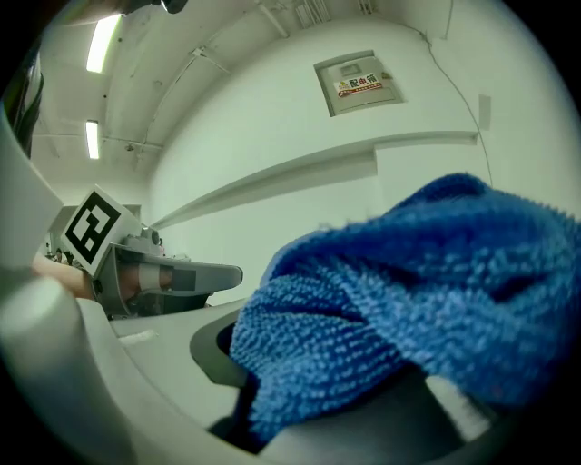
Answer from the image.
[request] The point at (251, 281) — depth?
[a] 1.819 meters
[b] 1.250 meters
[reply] [b] 1.250 meters
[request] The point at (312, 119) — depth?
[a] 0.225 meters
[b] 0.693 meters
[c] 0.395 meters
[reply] [b] 0.693 meters
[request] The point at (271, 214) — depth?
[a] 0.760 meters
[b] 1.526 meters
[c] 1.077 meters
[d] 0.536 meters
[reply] [c] 1.077 meters
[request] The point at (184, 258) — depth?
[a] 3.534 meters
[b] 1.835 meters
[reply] [b] 1.835 meters
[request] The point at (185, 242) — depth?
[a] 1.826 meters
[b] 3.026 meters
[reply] [a] 1.826 meters
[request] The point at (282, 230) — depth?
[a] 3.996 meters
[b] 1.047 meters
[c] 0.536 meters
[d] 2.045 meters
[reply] [b] 1.047 meters
